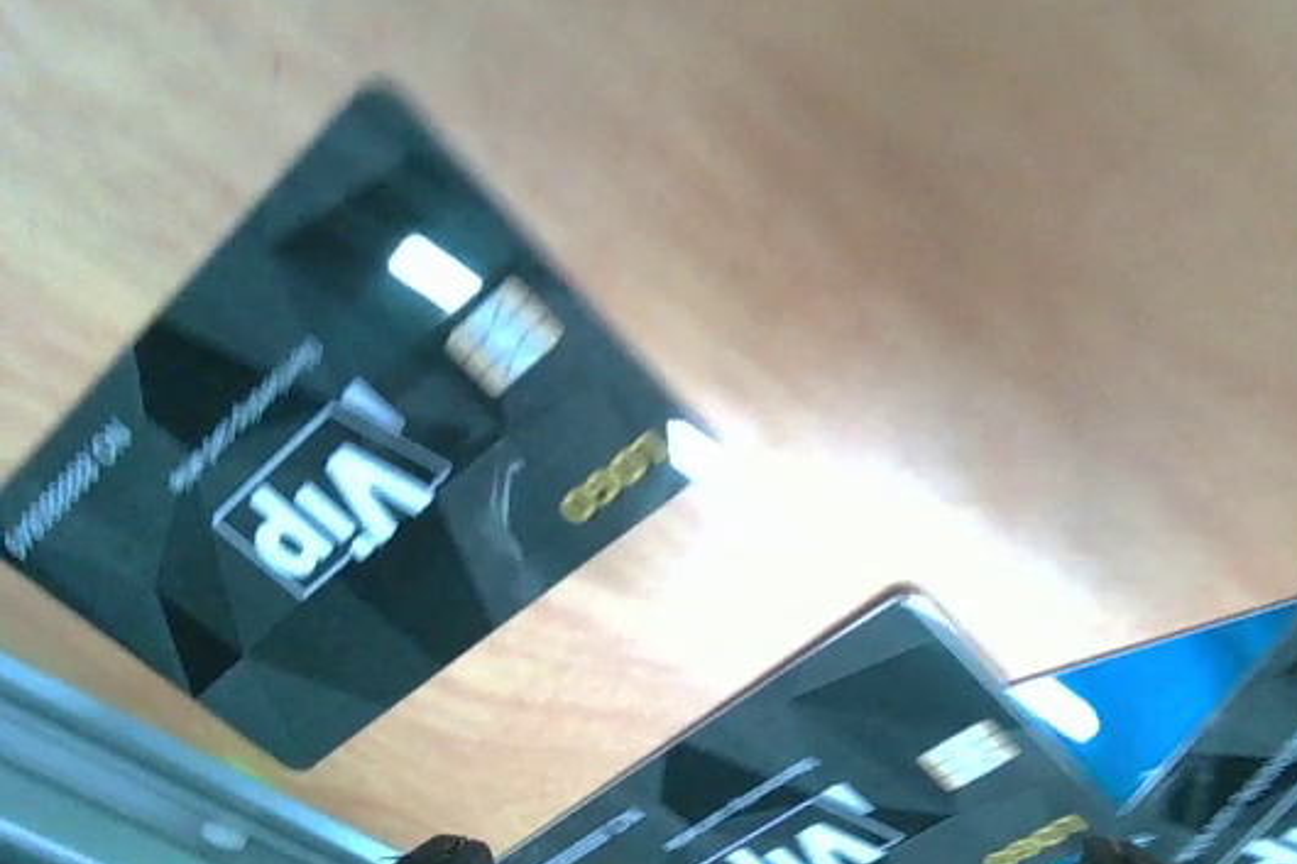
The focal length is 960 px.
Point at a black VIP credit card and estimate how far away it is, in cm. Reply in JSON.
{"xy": [373, 432], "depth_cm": 11.4}
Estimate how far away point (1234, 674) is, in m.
0.128
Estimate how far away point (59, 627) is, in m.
0.131
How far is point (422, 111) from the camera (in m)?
0.096
